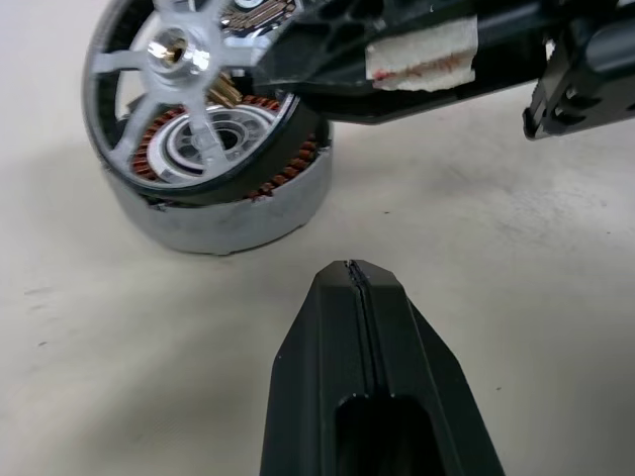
checking depth order, the spot at (x=168, y=81) or the spot at (x=524, y=260) nearer the camera? -> The spot at (x=168, y=81).
How far from the camera would you say the spot at (x=259, y=213) is (cm)? -> 13.8 centimeters.
The spot at (x=166, y=423) or the spot at (x=344, y=27): which one is farther away from the camera? -> The spot at (x=166, y=423).
From this vantage point, how far off is the spot at (x=48, y=432) (cm)? -> 11.0 centimeters.
Guess how far the spot at (x=68, y=447) is from the lens. (in cm) -> 10.7 centimeters.
How far would I have to move to get from the spot at (x=166, y=423) to the spot at (x=344, y=27) in a straight line (cm)? -> 11.1 centimeters.
